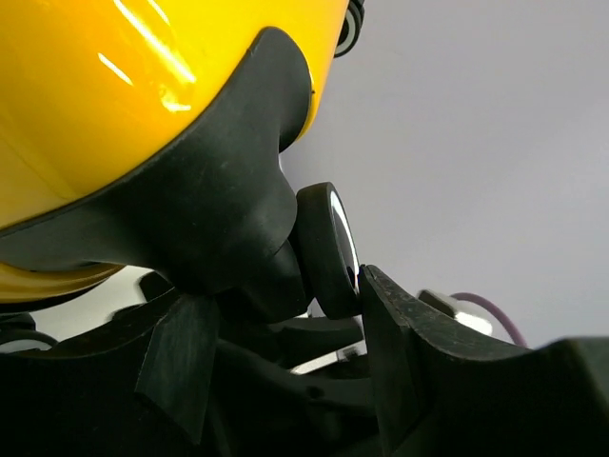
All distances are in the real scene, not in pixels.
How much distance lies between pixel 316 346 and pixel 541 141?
1.475 feet

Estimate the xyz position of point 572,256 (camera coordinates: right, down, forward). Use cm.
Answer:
(34.5, 3.0, 47.9)

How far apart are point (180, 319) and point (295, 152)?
1.823 feet

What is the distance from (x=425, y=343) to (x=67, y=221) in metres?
0.077

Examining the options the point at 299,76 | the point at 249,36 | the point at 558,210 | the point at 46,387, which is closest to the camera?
the point at 46,387

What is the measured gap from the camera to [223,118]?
8.0 centimetres

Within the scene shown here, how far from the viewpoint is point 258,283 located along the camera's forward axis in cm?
12.1

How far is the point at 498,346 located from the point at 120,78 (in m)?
0.084

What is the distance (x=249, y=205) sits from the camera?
9.6 centimetres

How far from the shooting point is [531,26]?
47.7cm

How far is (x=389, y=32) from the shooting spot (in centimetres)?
55.2

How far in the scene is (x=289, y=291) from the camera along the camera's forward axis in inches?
5.06

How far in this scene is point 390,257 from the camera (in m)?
0.583

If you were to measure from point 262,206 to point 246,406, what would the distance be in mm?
88

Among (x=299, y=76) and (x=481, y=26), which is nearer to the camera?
(x=299, y=76)

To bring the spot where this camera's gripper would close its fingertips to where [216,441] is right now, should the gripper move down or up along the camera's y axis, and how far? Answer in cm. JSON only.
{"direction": "down", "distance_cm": 6.2}

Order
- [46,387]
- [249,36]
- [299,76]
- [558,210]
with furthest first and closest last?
[558,210]
[299,76]
[249,36]
[46,387]

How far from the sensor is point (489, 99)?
0.505 meters

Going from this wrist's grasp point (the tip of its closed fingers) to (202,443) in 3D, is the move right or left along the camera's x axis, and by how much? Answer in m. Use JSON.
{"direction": "left", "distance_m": 0.033}

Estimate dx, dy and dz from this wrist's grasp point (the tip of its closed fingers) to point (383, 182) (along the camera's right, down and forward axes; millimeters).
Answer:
(124, -96, 426)

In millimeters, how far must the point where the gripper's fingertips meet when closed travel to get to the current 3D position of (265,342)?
65

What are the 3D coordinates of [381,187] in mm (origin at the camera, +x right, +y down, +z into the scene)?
(115, -73, 578)

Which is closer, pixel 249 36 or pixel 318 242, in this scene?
pixel 249 36

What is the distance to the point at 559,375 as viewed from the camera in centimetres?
3.7

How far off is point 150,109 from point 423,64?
555 millimetres

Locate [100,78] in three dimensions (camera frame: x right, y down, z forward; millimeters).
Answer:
(-35, -27, 63)
